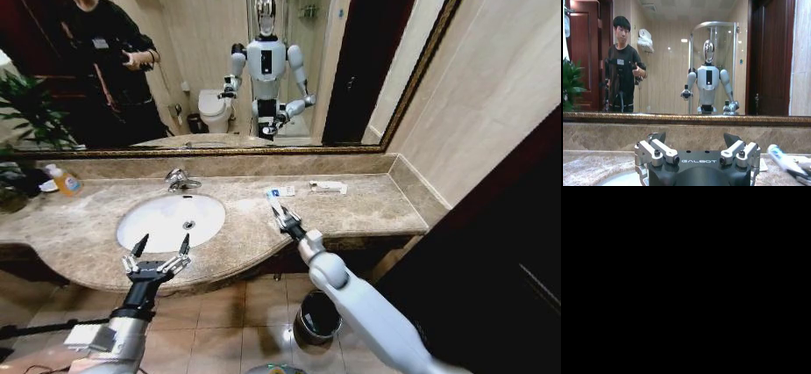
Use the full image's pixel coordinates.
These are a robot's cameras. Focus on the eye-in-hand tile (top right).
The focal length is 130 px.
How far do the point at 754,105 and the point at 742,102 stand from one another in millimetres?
210

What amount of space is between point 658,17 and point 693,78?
68.08 inches

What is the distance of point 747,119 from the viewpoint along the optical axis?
2.420ft

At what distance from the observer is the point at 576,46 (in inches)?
66.49

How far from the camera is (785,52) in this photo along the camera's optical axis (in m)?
1.216

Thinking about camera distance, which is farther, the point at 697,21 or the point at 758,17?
the point at 697,21

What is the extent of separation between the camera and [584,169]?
0.600 m

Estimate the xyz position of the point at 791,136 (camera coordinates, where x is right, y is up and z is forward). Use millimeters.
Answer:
(620, -185, 753)

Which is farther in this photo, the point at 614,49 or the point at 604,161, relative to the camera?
the point at 614,49

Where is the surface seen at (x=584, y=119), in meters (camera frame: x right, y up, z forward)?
(-0.635, -0.107, 0.745)

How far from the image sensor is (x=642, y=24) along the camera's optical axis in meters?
2.339

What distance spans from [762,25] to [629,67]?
1.744m

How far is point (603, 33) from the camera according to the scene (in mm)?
1763

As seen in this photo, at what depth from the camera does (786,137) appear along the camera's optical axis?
753 mm

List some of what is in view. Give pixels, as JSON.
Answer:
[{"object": "held tube", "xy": [783, 158]}]

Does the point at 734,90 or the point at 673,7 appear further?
the point at 673,7

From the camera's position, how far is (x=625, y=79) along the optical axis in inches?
57.84

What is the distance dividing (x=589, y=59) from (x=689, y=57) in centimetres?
175.2
